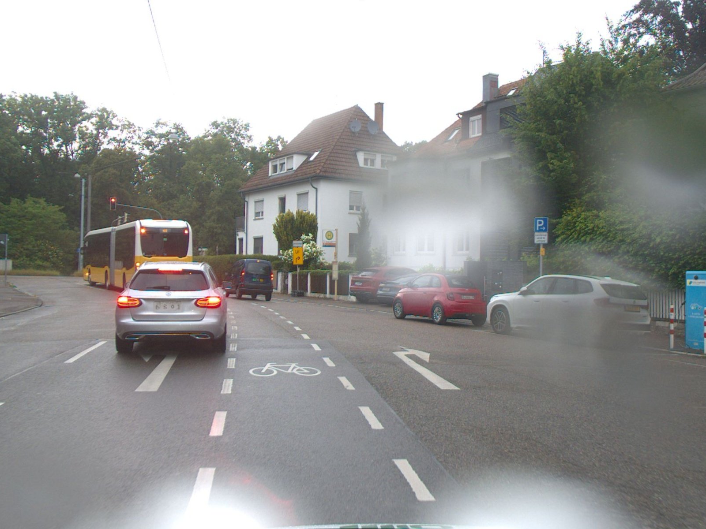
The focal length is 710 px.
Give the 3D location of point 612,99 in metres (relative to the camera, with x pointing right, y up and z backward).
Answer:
(8.68, 5.25, -23.71)

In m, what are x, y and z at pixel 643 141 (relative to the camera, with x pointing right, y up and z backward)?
(9.50, 3.84, -23.19)

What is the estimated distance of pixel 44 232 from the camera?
7680cm

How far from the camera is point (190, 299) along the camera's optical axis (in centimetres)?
1083

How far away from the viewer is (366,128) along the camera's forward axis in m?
53.7

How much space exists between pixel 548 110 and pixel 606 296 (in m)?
10.5

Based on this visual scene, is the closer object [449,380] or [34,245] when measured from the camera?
[449,380]

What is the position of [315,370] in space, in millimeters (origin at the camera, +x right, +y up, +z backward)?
(-503, -1344, -9493)

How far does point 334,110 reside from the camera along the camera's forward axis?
57.1 meters

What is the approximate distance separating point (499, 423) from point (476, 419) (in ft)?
0.69

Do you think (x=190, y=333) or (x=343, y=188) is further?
(x=343, y=188)

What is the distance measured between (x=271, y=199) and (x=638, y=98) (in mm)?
36068

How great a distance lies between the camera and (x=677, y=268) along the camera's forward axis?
62.7 ft

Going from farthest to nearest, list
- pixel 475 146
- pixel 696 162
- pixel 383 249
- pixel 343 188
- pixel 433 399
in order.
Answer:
pixel 343 188 > pixel 383 249 > pixel 475 146 > pixel 696 162 > pixel 433 399

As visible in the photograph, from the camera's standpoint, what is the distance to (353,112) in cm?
5371

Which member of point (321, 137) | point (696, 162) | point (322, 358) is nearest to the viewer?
point (322, 358)

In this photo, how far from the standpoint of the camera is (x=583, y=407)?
7.47 meters

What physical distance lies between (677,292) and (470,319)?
19.6 ft

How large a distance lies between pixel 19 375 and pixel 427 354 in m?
5.97

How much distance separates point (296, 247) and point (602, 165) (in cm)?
1953

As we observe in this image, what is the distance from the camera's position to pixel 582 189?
84.4 feet

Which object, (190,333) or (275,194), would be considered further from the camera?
(275,194)

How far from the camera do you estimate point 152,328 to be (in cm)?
1063
